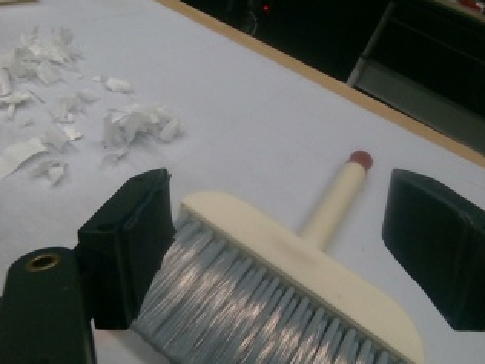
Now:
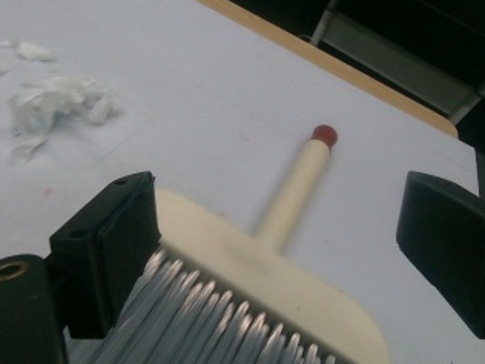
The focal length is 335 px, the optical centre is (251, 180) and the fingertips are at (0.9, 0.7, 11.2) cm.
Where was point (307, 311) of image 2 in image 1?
[347, 299]
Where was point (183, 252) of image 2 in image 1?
[239, 243]
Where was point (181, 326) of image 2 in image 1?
[233, 309]
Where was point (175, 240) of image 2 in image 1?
[232, 232]
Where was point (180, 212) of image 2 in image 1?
[234, 210]
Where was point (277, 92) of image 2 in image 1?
[316, 123]
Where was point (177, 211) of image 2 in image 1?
[231, 208]
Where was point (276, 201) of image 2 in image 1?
[317, 211]
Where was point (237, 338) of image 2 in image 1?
[282, 320]
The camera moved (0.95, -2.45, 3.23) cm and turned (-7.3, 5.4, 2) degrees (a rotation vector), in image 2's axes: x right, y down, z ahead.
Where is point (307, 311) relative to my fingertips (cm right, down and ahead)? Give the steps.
Same point in image 1: (347, 299)
Lens distortion: small
With the camera's turn undone = (347, 299) rotated by (7.3, -5.4, -2) degrees = (314, 248)
Shift in y = 248 − 311 = -63 px
Pixels from centre = 248 − 180 = 68 px
Depth = (focal length × move down − pixels from centre × move ahead) ÷ shift = (335 × (-2.45) − 68 × 3.23) ÷ (-63) = (-820.75 − 219.64) ÷ (-63) = -1040.39 ÷ (-63) = 16.5 cm
Right of the camera = (x − centre x) × depth ÷ focal length = (307 − 251) × 16.5 ÷ 335 = 2.8 cm
Down from the camera = (y − centre y) × depth ÷ focal length = (311 − 180) × 16.5 ÷ 335 = 6.5 cm
From the fingertips = (right, down, depth) − fingertips = (2.8, 6.5, 16.5) − (0.9, 0.7, 11.2) = (1.9, 5.8, 5.3) cm
Between the fingers? no
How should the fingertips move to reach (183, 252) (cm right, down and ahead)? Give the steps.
Same point in image 1: (239, 243)
Lens distortion: small
With the camera's turn undone = (239, 243) rotated by (7.3, -5.4, -2) degrees = (209, 201)
Shift in y = 201 − 252 = -51 px
Pixels from centre = 201 − 180 = 21 px
Depth = (focal length × move down − pixels from centre × move ahead) ÷ shift = (335 × (-2.45) − 21 × 3.23) ÷ (-51) = (-820.75 − 67.83) ÷ (-51) = -888.58 ÷ (-51) = 17.4 cm
Right of the camera = (x − centre x) × depth ÷ focal length = (183 − 251) × 17.4 ÷ 335 = -3.5 cm
Down from the camera = (y − centre y) × depth ÷ focal length = (252 − 180) × 17.4 ÷ 335 = 3.7 cm
From the fingertips = (right, down, depth) − fingertips = (-3.5, 3.7, 17.4) − (0.9, 0.7, 11.2) = (-4.4, 3.0, 6.2) cm
Between the fingers? no
